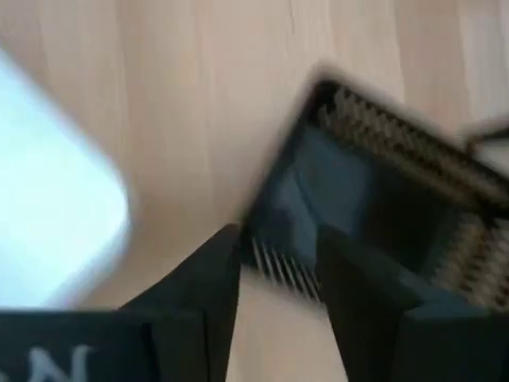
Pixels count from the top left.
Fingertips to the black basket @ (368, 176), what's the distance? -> about 15.0 cm
